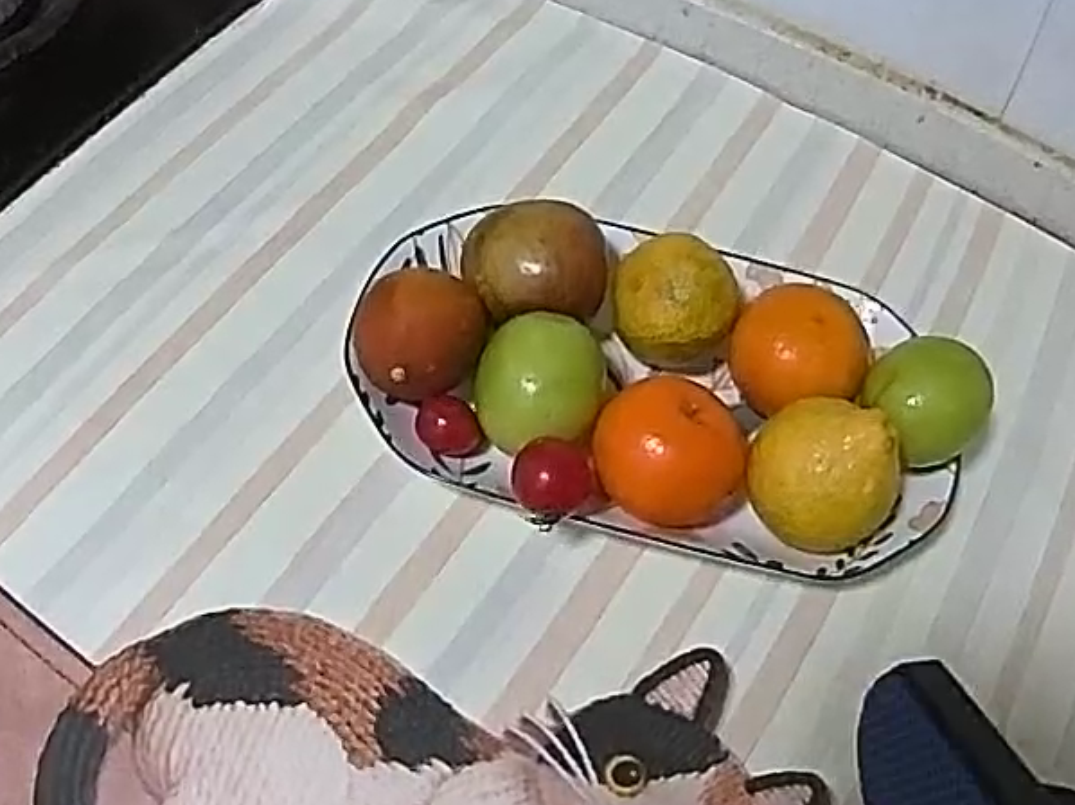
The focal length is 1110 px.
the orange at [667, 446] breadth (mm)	61
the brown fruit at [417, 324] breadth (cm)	5.3
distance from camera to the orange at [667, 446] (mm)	418
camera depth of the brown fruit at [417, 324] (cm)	44.4
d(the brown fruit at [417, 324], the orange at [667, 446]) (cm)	11.0
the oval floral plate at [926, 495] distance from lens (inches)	17.1
